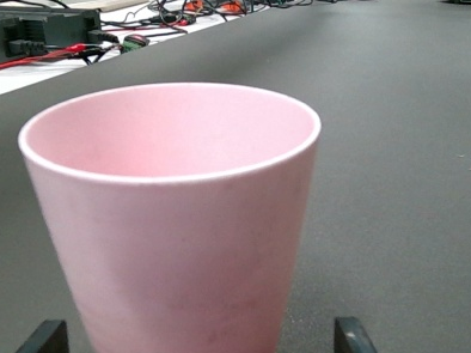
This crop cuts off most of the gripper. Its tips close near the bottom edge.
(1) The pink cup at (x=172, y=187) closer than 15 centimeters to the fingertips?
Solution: yes
